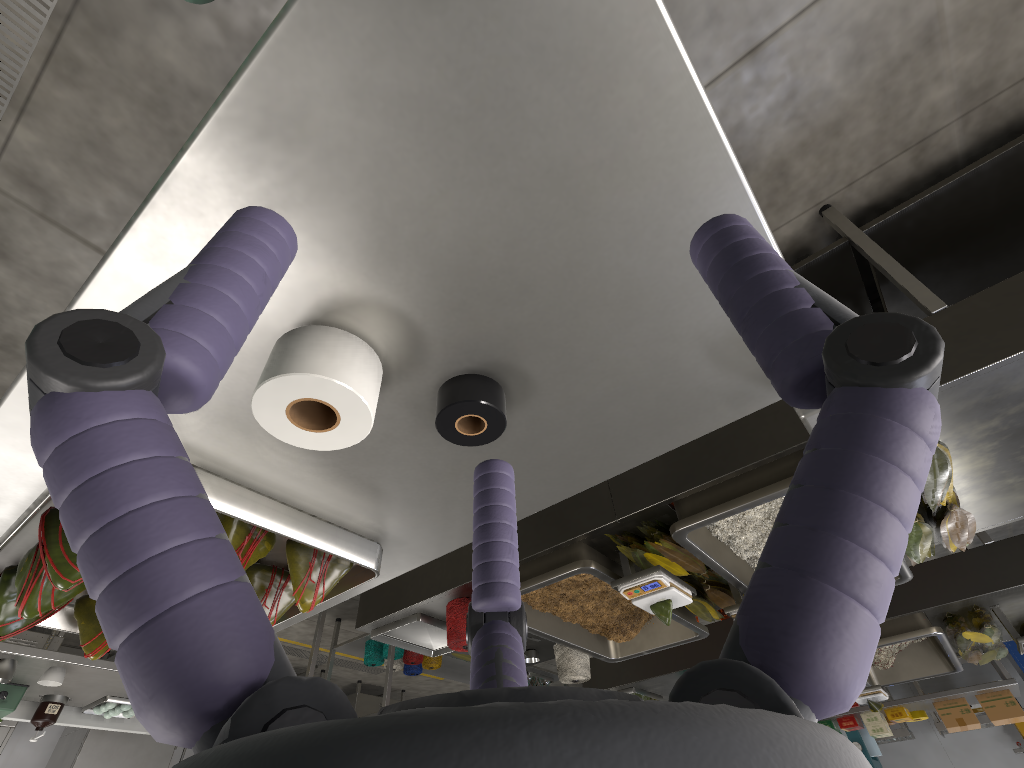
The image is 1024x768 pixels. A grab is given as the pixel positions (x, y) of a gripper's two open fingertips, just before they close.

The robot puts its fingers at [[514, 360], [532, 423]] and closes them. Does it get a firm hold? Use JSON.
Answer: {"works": false, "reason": "misses"}

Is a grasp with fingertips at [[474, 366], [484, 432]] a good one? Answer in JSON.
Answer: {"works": true}

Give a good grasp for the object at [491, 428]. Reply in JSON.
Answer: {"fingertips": [[422, 402], [518, 402]]}

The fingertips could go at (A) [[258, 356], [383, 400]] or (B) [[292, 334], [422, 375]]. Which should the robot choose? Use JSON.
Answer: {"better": "A", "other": "slips"}

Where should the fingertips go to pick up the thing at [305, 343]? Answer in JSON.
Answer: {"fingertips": [[255, 365], [383, 399]]}

